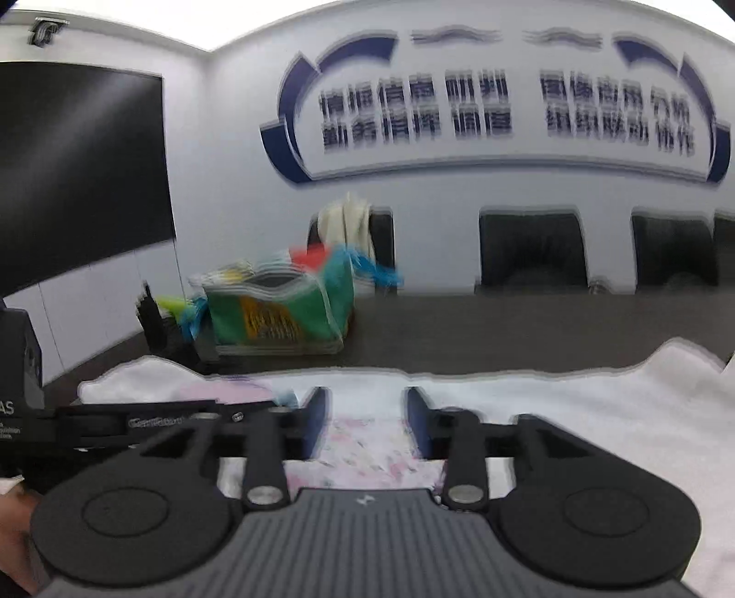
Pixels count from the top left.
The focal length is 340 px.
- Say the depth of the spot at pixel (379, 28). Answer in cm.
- 190.3 cm
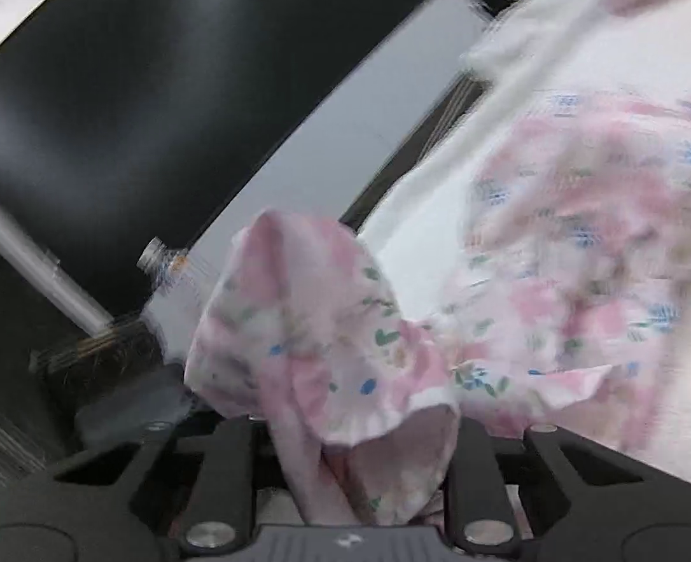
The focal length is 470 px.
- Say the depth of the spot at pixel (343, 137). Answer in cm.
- 209.0 cm
